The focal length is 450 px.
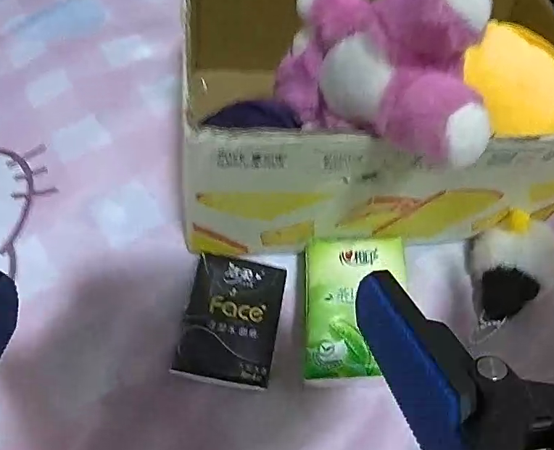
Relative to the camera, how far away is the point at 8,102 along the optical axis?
295 millimetres

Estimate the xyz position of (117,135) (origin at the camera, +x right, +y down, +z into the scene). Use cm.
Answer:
(-10.6, -5.8, 27.9)

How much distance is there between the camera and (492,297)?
0.811 ft

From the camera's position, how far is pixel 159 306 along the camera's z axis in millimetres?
229

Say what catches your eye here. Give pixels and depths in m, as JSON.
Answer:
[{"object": "black tissue pack", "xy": [230, 325], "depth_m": 0.215}, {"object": "pink plush", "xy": [390, 64], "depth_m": 0.141}, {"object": "yellow plush pouch", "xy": [521, 93], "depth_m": 0.210}, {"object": "cardboard box", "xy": [346, 187], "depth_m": 0.191}, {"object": "green tissue pack", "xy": [339, 310], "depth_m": 0.215}, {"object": "white fluffy keychain plush", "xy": [513, 267], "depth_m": 0.234}]

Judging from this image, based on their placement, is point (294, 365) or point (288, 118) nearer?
point (288, 118)

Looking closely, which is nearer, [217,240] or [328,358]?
[328,358]

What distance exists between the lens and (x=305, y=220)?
8.52 inches

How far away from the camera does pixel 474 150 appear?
127 millimetres

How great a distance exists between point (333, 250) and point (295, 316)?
4.1cm

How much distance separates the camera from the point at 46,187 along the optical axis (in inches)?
10.02

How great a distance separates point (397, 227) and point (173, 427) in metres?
0.15

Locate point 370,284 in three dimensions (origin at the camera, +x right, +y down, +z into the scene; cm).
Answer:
(2.4, 1.5, 11.2)

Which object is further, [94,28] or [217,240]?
[94,28]

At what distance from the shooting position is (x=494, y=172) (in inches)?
7.71

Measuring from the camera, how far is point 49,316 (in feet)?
0.71

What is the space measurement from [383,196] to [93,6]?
0.34 m

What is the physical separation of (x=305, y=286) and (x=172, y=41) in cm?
23.0
